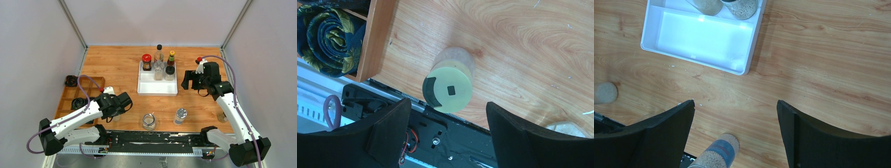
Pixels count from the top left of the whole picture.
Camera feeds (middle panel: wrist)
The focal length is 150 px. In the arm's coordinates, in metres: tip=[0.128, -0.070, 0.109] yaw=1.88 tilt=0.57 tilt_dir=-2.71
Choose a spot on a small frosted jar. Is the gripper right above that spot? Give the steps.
Small frosted jar: pixel (447, 86)
Going straight down, the gripper lands at: (447, 104)
Error right in the picture ≈ 0.000 m
Error up in the picture ≈ 0.021 m
Picture right, in the arm's axes = (cos(yaw), sin(yaw)) = (cos(1.88), sin(1.88)) = (-0.304, 0.953)
Picture up, in the arm's axes = (-sin(yaw), cos(yaw)) = (-0.953, -0.304)
Move = error right × picture right + error up × picture up = 0.000 × (-0.304, 0.953) + 0.021 × (-0.953, -0.304) = (-0.020, -0.006) m
Goal = tip + move = (0.128, -0.070) + (-0.020, -0.006) = (0.108, -0.076) m
Distance to move = √((-0.020)² + (-0.006)²) = 0.021 m
Lined up (within 0.02 m)? 0.021 ≥ 0.02, so no
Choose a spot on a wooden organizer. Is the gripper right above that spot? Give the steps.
Wooden organizer: pixel (379, 38)
Going straight down, the gripper lands at: (447, 104)
Error right in the picture ≈ -0.109 m
Error up in the picture ≈ 0.061 m
Picture right, in the arm's axes = (cos(yaw), sin(yaw)) = (cos(1.88), sin(1.88)) = (-0.304, 0.953)
Picture up, in the arm's axes = (-sin(yaw), cos(yaw)) = (-0.953, -0.304)
Move = error right × picture right + error up × picture up = -0.109 × (-0.304, 0.953) + 0.061 × (-0.953, -0.304) = (-0.025, -0.122) m
Goal = tip + move = (0.128, -0.070) + (-0.025, -0.122) = (0.103, -0.192) m
Distance to move = √((-0.025)² + (-0.122)²) = 0.125 m
Lined up (within 0.02 m)? 0.125 ≥ 0.02, so no
